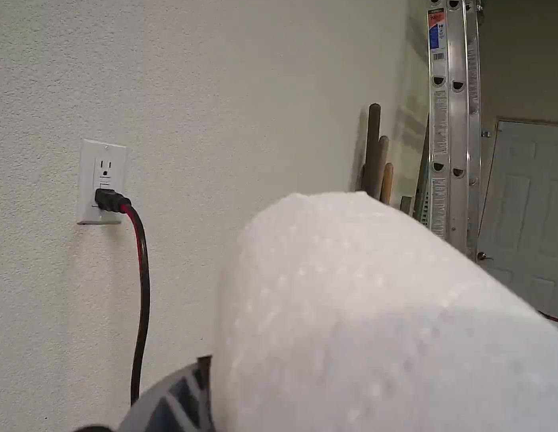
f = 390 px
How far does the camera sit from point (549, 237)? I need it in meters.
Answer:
3.154 m
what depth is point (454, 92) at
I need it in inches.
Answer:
54.2 in
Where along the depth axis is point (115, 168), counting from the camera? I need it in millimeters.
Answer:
534 mm
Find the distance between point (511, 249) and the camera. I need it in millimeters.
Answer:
3324 mm
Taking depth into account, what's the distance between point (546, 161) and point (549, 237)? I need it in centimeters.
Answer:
63.9 cm
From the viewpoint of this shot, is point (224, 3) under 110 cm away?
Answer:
Yep
